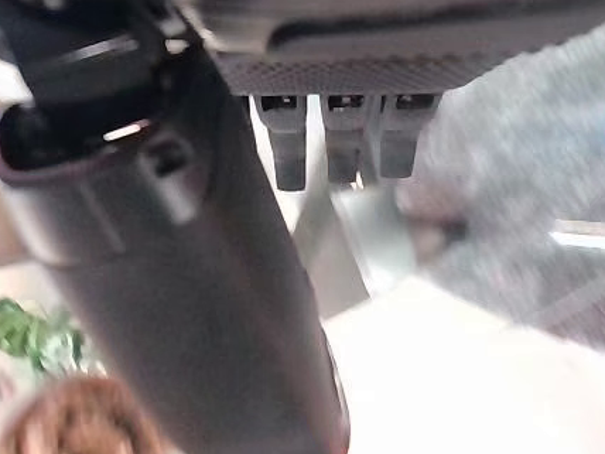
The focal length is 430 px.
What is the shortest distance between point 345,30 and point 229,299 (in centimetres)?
4.5

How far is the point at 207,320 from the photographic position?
0.072 metres

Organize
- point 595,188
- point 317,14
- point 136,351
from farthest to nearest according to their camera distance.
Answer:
point 595,188 > point 136,351 > point 317,14

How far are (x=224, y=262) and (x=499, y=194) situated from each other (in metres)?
0.638

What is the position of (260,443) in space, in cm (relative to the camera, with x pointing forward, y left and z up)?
(9.2, 0.9, -4.6)

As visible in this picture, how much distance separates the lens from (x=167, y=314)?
0.069 m

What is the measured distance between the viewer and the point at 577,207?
1.813 ft

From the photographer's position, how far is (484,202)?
649mm

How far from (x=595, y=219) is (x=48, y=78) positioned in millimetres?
633

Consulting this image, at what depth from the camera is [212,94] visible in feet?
0.206

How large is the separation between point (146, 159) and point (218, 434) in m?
0.059

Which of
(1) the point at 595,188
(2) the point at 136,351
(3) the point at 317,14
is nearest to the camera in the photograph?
(3) the point at 317,14

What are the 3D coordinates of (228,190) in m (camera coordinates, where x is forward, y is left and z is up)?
(0.066, 0.012, 0.006)

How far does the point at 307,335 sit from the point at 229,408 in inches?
0.80

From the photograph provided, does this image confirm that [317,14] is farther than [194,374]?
No

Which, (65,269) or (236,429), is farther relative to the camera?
(236,429)

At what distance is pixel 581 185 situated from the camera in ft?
1.785

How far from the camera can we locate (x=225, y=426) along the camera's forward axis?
0.086 m

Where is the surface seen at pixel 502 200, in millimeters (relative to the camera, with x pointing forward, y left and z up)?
(626, -292, 40)

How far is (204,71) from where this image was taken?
61 mm

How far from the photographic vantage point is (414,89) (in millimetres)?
75

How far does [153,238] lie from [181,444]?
0.049m
